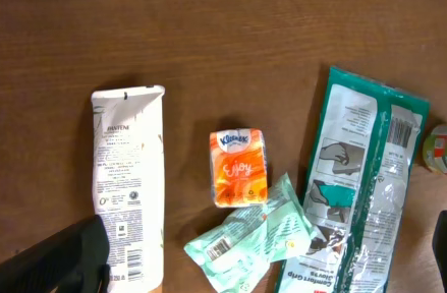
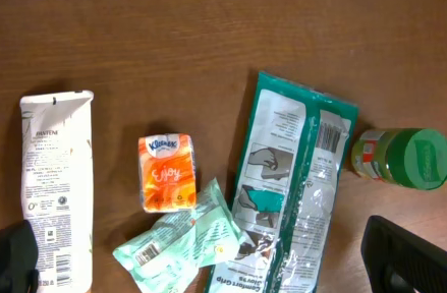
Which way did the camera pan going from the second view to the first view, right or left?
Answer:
left
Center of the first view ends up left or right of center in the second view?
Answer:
left
